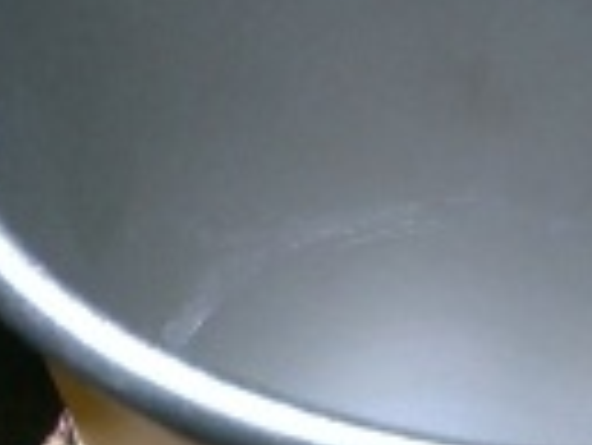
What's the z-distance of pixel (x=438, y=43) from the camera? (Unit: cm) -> 10.2 centimetres
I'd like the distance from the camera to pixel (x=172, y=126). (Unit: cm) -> 9.3 centimetres
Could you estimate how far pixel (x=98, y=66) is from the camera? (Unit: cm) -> 8.3 centimetres
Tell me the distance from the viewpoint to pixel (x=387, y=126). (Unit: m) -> 0.110 metres
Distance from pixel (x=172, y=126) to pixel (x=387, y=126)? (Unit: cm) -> 2.7 centimetres
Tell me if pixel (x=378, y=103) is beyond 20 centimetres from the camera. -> no
